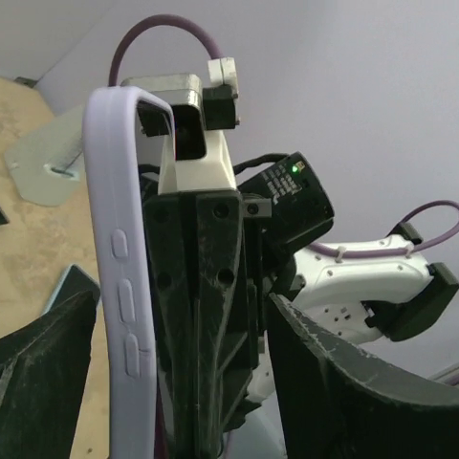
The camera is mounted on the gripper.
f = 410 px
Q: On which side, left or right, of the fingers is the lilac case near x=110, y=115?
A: left
